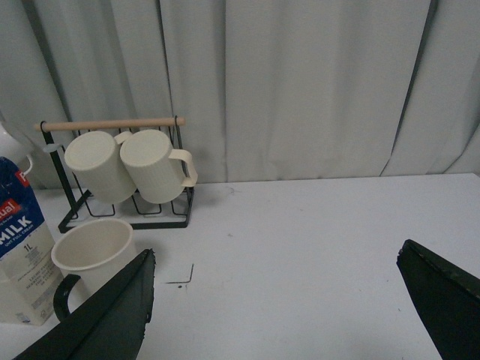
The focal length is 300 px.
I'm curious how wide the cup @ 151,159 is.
8.6cm
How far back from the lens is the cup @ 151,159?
42.5cm
